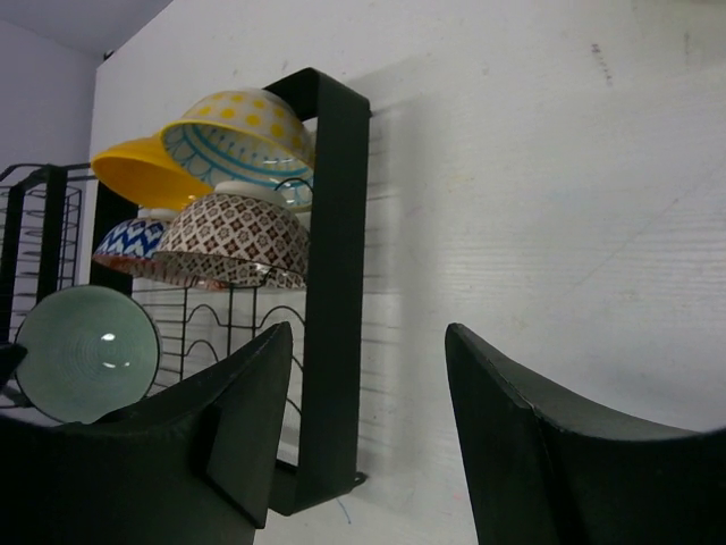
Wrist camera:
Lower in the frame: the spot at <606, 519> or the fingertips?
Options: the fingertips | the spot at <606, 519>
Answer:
the spot at <606, 519>
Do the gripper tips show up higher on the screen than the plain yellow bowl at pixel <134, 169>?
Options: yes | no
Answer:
no
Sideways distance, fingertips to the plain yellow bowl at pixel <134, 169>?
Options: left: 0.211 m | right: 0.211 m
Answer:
left: 0.211 m
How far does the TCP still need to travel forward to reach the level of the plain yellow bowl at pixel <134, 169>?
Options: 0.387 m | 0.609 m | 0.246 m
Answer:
0.246 m
